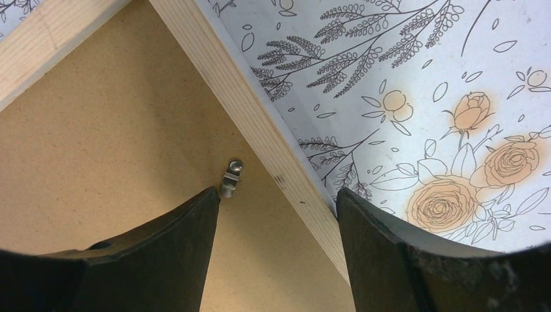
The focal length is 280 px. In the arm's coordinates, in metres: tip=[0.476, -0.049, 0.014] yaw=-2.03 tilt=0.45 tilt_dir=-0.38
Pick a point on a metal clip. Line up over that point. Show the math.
Metal clip: pixel (230, 179)
Where the gripper would land: (276, 191)
Error right in the picture ≈ -0.024 m
Error up in the picture ≈ 0.008 m
Picture right, in the arm's axes = (cos(yaw), sin(yaw)) = (cos(-2.03), sin(-2.03)) = (-0.443, -0.896)
Picture up, in the arm's axes = (-sin(yaw), cos(yaw)) = (0.896, -0.443)
Move = error right × picture right + error up × picture up = -0.024 × (-0.443, -0.896) + 0.008 × (0.896, -0.443) = (0.018, 0.018) m
New position = tip + move = (0.476, -0.049) + (0.018, 0.018) = (0.494, -0.031) m
Length of the move = √(0.018² + 0.018²) = 0.025 m
Lined up before moving (within 0.02 m)? 0.025 ≥ 0.02, so no
